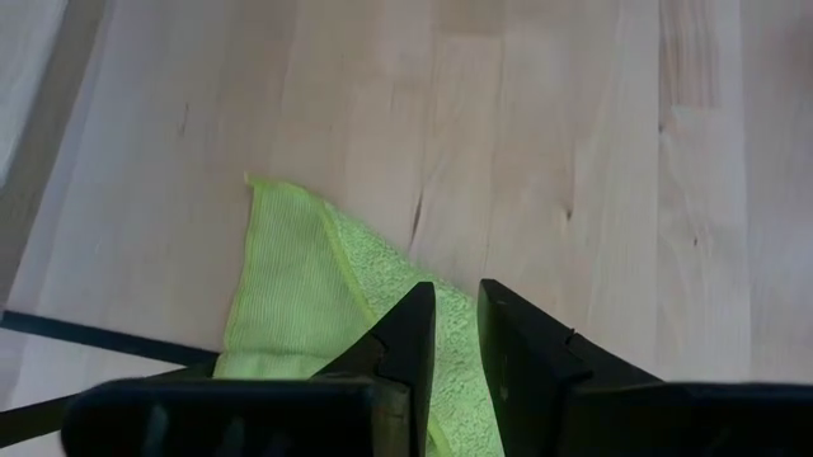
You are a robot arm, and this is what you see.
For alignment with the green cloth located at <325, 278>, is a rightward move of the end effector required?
no
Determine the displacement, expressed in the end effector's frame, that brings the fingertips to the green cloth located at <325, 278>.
left by 6.0 centimeters, then down by 5.2 centimeters, then forward by 12.0 centimeters
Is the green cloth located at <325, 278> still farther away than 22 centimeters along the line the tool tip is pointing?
no
